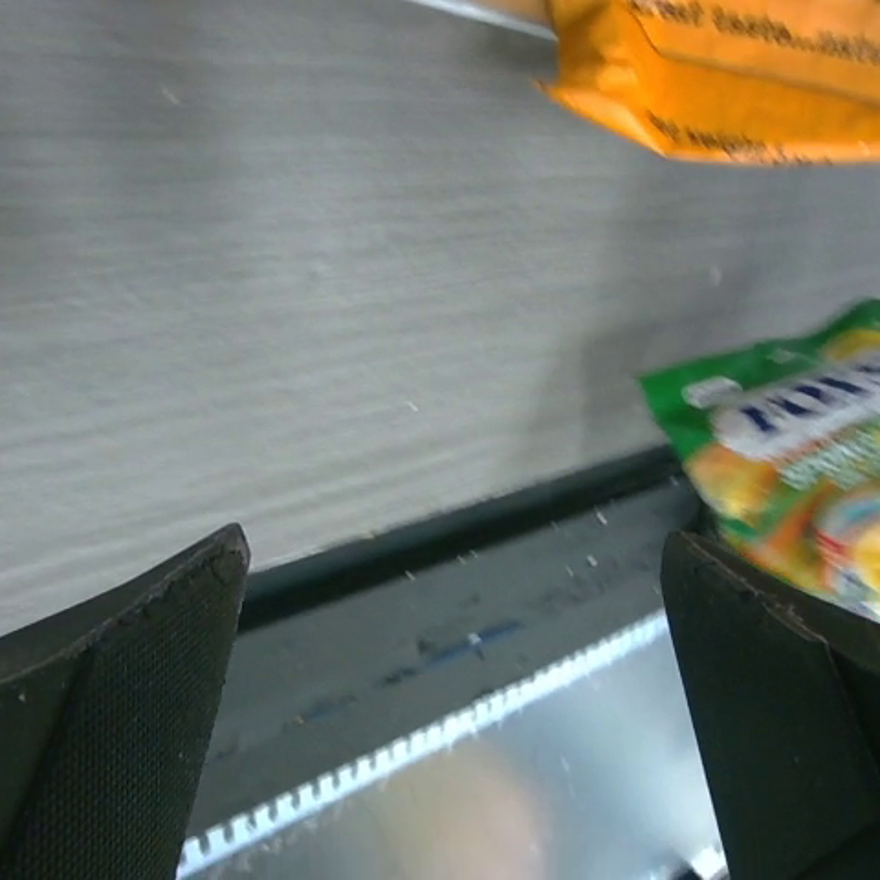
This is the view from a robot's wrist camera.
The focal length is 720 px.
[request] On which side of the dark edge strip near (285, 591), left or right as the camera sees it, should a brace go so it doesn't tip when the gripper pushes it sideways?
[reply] left
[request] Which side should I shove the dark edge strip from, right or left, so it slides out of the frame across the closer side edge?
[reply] right
